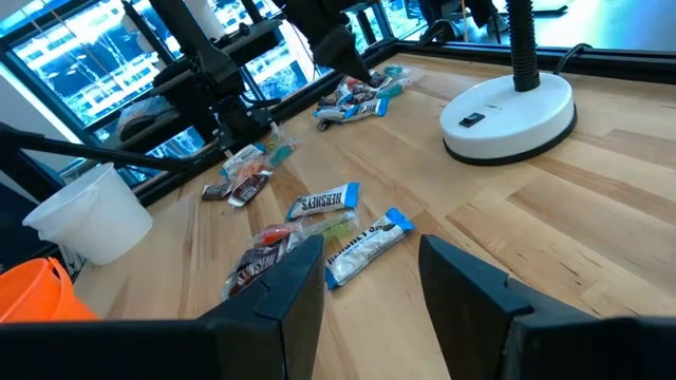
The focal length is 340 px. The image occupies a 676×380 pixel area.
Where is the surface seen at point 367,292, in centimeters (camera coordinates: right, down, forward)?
(1.9, 8.1, 27.3)

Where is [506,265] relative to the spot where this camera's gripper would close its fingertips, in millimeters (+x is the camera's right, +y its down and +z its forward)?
(104, 34, 130)

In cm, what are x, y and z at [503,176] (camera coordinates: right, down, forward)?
(14.4, -1.3, 30.7)

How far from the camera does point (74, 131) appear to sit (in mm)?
3147

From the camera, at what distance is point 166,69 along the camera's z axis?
3.686 feet

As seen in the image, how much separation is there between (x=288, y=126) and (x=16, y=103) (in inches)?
128.49

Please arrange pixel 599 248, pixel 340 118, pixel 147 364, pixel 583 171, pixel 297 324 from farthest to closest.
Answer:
pixel 340 118, pixel 583 171, pixel 599 248, pixel 297 324, pixel 147 364

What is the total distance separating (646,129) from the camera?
0.906 ft

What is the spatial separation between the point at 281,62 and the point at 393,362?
11.552 feet

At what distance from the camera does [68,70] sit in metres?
3.045

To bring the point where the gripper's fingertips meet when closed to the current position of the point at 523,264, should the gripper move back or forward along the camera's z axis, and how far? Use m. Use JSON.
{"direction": "forward", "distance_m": 0.124}

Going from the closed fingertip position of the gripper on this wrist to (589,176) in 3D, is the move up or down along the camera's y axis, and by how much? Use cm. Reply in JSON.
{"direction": "up", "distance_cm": 3.0}

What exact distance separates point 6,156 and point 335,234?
61.1cm

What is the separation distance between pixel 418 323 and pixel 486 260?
0.068 m

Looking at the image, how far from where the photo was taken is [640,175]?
24.6 cm

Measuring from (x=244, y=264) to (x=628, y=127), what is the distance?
37.7 cm

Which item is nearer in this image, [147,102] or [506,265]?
[506,265]

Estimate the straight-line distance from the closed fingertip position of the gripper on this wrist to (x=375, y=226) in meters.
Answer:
0.203

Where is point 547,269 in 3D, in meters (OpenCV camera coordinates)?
(0.134, 0.052, 0.223)

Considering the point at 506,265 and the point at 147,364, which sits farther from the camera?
the point at 506,265

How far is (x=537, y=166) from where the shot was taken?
299 mm

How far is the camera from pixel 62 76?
3041mm

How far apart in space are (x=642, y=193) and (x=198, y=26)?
0.659 meters

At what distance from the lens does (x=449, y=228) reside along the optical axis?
0.289 meters

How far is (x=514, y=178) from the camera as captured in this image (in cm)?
30.0

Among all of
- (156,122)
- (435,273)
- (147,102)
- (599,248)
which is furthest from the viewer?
(147,102)

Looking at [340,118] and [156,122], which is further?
[156,122]
